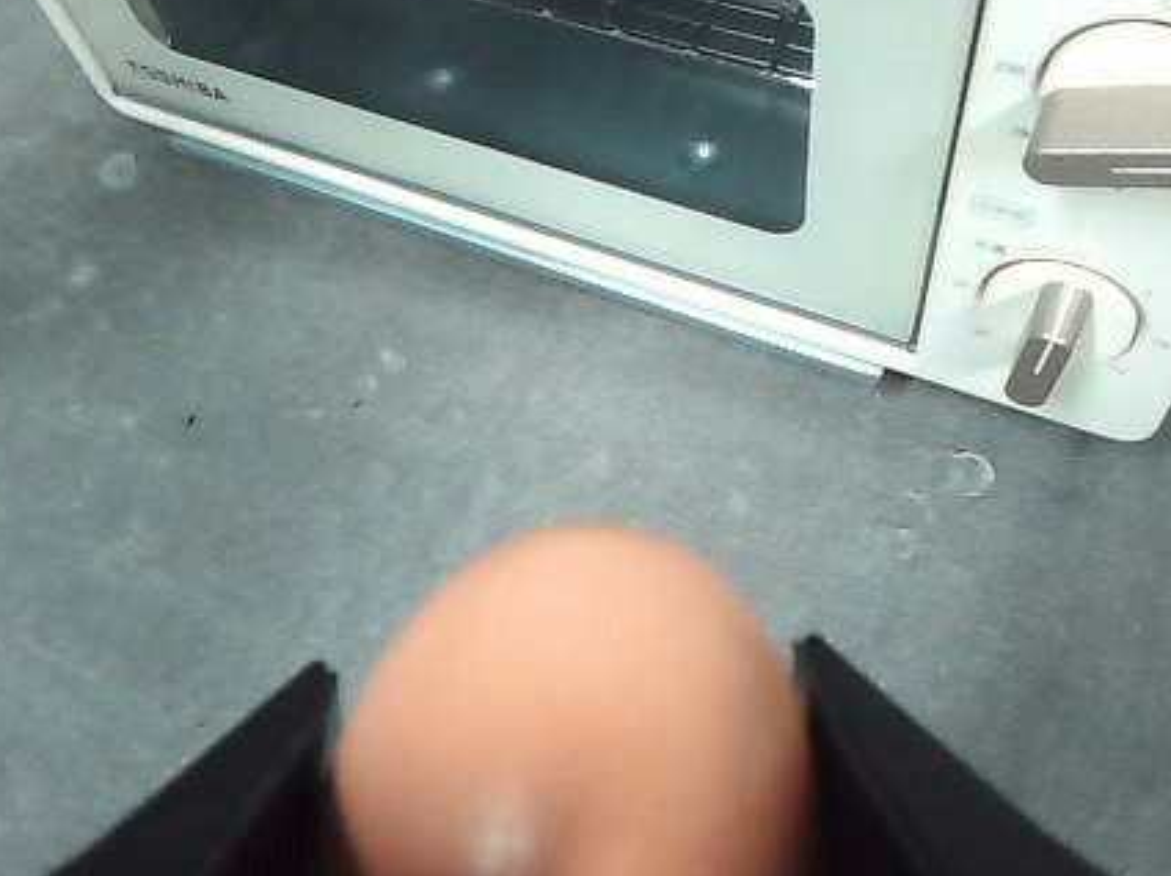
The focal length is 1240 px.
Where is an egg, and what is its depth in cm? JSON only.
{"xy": [568, 838], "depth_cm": 9.0}
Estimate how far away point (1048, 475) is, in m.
0.364
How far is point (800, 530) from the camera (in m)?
0.367
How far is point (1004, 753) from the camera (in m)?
0.328
